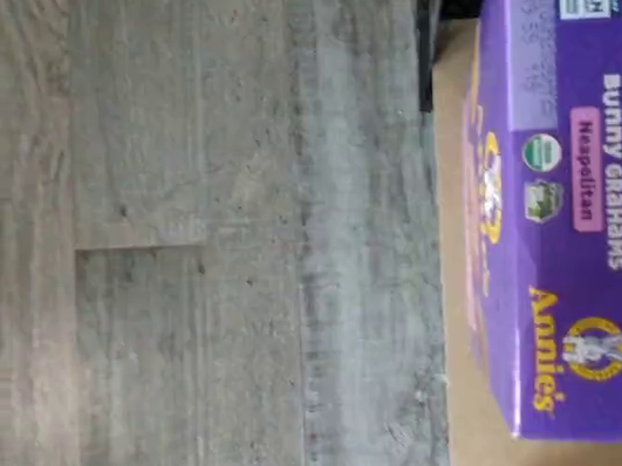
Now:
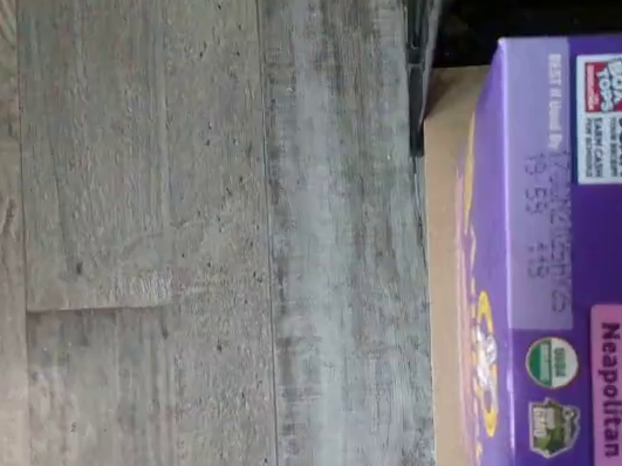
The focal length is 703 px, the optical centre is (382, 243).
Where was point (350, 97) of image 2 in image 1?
[366, 60]
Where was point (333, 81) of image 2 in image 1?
[350, 45]
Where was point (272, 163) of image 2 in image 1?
[296, 118]
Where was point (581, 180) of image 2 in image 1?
[563, 16]
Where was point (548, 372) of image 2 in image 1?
[539, 160]
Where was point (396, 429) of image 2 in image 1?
[409, 355]
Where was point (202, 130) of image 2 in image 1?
[233, 88]
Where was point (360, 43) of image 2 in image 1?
[374, 12]
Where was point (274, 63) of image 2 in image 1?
[298, 29]
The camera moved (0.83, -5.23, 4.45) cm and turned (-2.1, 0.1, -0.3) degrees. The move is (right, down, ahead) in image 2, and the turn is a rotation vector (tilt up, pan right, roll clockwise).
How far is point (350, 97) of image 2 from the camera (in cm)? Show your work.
Same point in image 1: (366, 60)
Lens distortion: small
With the camera's turn undone = (366, 60) rotated by (2.1, -0.1, 0.3) degrees = (366, 32)
Shift in y = 32 - 97 = -65 px
Pixels from centre = 32 - 243 = -211 px
Depth = (focal length · move down - pixels from centre · move ahead) / shift = (703 · (-5.23) - (-211) · 4.45) / (-65) = (-3676.69 - (-938.95)) / (-65) = -2737.74 / (-65) = 42.1 cm
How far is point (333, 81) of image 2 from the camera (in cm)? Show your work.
Same point in image 1: (350, 45)
Lens distortion: small
With the camera's turn undone = (350, 45) rotated by (2.1, -0.1, 0.3) degrees = (350, 17)
Shift in y = 17 - 81 = -64 px
Pixels from centre = 17 - 243 = -226 px
Depth = (focal length · move down - pixels from centre · move ahead) / shift = (703 · (-5.23) - (-226) · 4.45) / (-64) = (-3676.69 - (-1005.7)) / (-64) = -2670.99 / (-64) = 41.7 cm
